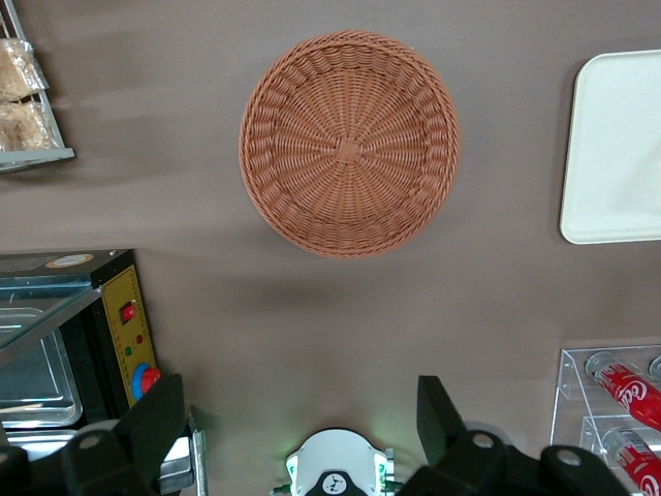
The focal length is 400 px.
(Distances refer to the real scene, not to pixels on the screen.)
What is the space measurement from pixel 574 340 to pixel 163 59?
0.78 meters

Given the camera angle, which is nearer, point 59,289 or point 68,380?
point 59,289

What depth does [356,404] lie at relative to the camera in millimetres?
721

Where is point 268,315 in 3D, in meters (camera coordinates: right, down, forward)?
(-0.109, 0.104, 0.672)

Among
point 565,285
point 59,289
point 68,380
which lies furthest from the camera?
point 565,285

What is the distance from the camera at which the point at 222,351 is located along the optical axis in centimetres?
69.4

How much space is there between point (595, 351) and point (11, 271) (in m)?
0.92

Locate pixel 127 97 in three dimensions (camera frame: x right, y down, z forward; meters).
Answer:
(-0.295, -0.224, 0.572)

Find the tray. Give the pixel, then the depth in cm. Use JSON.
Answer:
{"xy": [608, 155], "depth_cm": 58.0}

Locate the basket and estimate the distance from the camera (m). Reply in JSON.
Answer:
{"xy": [349, 142], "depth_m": 0.572}

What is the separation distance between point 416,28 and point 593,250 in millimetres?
431

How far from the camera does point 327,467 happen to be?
0.65 m

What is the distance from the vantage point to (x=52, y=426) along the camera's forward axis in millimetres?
606

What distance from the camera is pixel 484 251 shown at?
24.81 inches

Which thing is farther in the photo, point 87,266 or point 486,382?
point 486,382

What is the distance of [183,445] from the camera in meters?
0.69

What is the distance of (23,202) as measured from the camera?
0.62m

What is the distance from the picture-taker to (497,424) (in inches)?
28.65

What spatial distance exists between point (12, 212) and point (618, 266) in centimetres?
96.1
